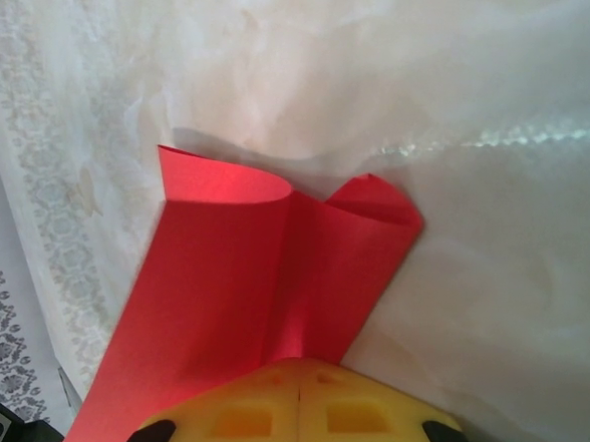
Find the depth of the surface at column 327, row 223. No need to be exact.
approximately 7 centimetres
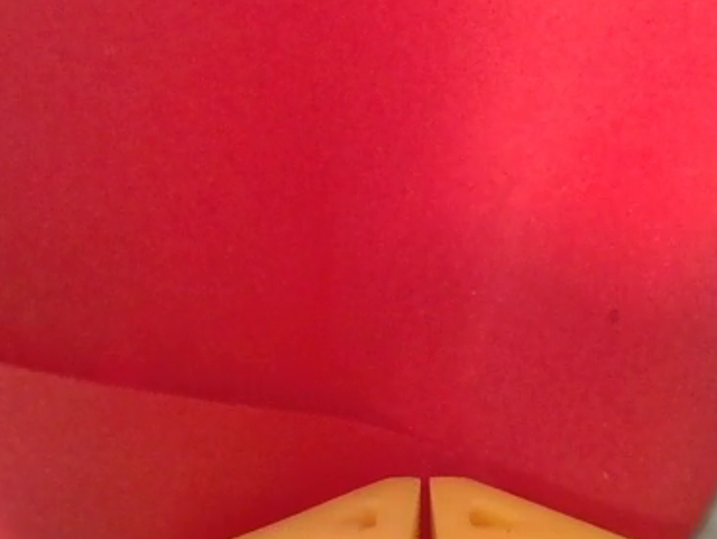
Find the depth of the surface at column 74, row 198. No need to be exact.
approximately 7 centimetres
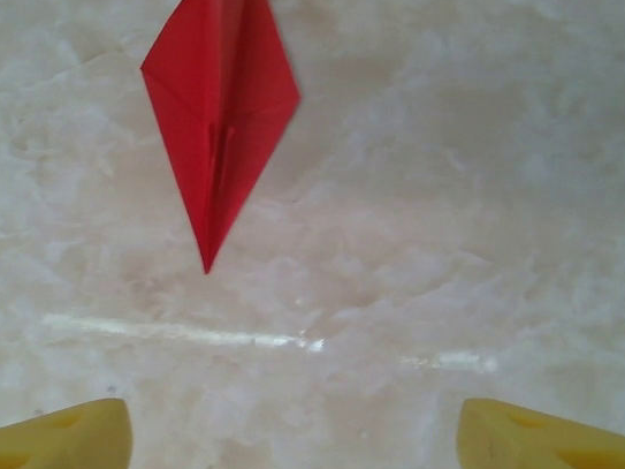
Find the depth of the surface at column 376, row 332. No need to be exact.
approximately 27 centimetres
